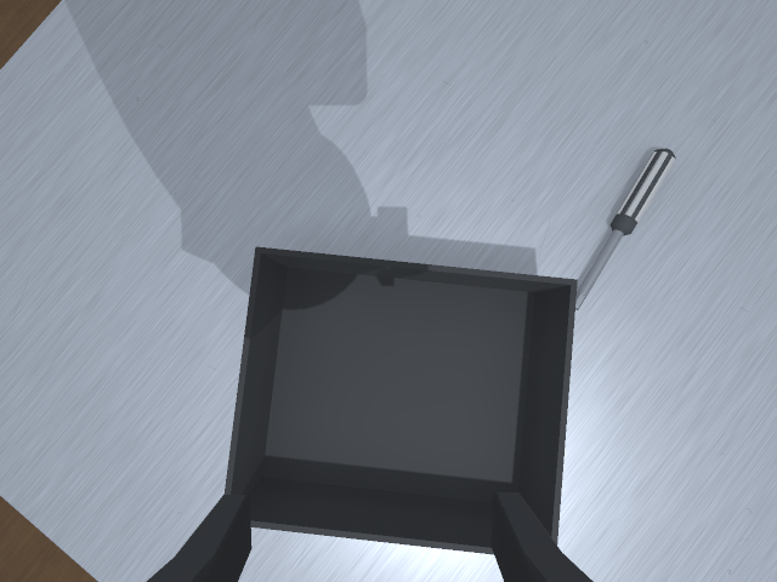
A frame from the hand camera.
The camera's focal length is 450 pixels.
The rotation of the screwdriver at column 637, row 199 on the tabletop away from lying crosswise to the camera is 58 degrees.
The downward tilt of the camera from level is 86 degrees.
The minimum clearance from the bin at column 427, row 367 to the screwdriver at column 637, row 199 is 19 mm.
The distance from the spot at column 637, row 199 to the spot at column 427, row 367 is 177 mm.
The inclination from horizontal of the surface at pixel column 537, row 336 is 89 degrees.
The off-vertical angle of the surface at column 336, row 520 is 0 degrees.
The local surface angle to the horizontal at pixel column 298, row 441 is 0 degrees.
